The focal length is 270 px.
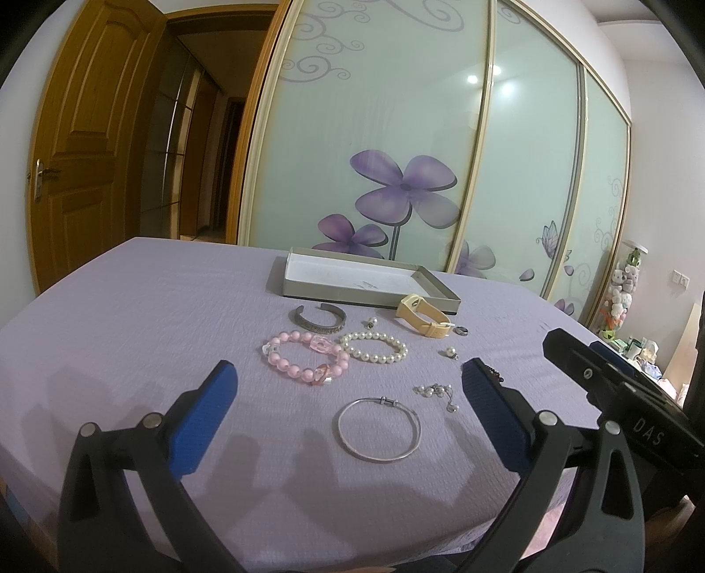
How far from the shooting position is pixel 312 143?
81.1 cm

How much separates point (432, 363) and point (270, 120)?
865mm

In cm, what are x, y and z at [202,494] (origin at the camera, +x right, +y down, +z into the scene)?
(-9.2, 12.7, 11.0)

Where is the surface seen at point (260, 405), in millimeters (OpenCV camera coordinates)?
(-74, 96, 197)

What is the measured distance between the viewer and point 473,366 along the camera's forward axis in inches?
3.98

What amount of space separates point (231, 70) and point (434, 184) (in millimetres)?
3242

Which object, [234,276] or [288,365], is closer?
[288,365]

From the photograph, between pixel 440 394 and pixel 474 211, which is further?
pixel 474 211

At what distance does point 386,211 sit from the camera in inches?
37.69

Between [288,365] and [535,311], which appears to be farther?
[535,311]

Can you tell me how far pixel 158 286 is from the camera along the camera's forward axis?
0.330 m

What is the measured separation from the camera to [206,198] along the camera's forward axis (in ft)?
10.163

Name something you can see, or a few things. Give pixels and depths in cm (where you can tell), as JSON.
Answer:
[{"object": "silver bangle", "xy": [378, 430]}, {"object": "shallow grey box", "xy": [308, 291], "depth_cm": 38.7}, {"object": "white pearl bracelet", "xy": [374, 346]}, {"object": "pink bead bracelet", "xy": [304, 358]}, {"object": "small pearl chain", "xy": [436, 392]}, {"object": "wooden door", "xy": [84, 145]}]

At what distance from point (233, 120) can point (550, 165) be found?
3.522 meters

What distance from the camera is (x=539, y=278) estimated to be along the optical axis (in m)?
1.308

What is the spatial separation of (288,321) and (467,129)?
1018mm

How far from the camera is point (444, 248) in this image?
3.489ft

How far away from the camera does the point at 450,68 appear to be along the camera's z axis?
75.1 centimetres
